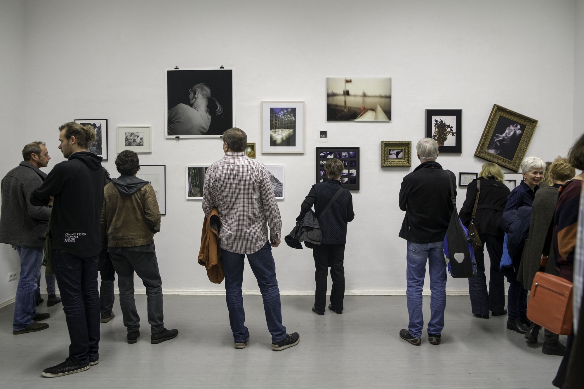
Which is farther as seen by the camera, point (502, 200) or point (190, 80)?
point (190, 80)

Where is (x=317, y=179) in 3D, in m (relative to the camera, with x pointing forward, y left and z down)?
(4.99, -0.32, -0.19)

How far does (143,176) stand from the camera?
5.04 meters

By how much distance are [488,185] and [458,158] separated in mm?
1074

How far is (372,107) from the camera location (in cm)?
496

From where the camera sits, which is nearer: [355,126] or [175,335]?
[175,335]

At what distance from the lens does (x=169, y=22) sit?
499 cm

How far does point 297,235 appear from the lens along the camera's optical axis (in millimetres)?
4211

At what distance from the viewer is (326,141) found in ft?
16.4

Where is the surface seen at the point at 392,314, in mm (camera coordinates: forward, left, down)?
(4301, -1096, 1304)

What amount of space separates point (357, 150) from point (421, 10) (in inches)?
75.2

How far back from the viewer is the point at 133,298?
11.8ft

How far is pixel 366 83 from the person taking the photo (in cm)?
495

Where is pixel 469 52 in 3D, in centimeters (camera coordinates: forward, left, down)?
(493, -221, -177)

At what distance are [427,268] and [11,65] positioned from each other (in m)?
5.73

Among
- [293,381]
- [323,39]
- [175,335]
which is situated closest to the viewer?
[293,381]

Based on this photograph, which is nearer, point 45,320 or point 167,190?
point 45,320

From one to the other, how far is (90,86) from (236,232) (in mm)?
3274

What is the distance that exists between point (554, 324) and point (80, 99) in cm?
539

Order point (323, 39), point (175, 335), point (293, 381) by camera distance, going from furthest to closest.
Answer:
point (323, 39) → point (175, 335) → point (293, 381)

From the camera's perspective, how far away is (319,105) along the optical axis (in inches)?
196

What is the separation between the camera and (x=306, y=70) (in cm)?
497

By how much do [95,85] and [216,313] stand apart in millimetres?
3261
